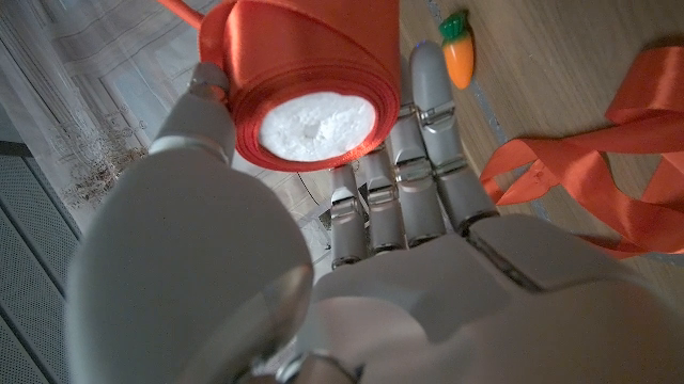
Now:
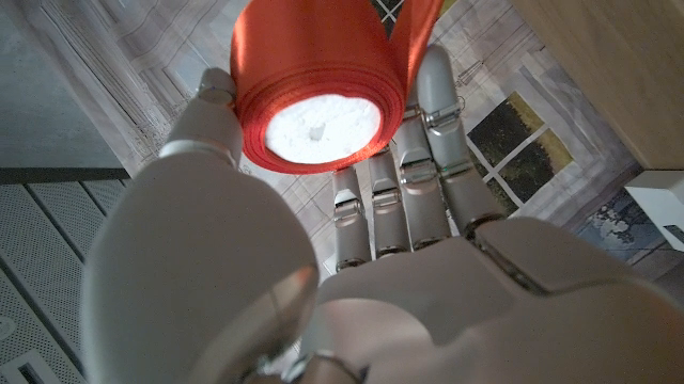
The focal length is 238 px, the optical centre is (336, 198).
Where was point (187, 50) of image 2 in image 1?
[128, 68]
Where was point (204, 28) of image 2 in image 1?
[149, 53]
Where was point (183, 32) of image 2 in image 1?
[127, 51]
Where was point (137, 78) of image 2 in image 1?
[68, 79]
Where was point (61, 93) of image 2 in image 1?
out of view
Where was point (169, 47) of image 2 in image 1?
[110, 60]
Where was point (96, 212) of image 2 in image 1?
out of view
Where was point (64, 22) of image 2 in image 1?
out of view
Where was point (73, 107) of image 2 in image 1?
out of view
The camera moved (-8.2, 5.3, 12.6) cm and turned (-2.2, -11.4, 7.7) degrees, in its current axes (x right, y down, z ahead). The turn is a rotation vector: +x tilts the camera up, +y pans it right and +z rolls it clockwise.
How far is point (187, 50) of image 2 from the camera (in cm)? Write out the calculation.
Same point in image 1: (128, 68)
Lens distortion: small, but non-square pixels can throw off triangulation
Estimated depth ≈ 53.7 cm
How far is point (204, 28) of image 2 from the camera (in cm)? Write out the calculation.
Same point in image 1: (149, 53)
Lens distortion: small, but non-square pixels can throw off triangulation
Estimated depth ≈ 52.7 cm
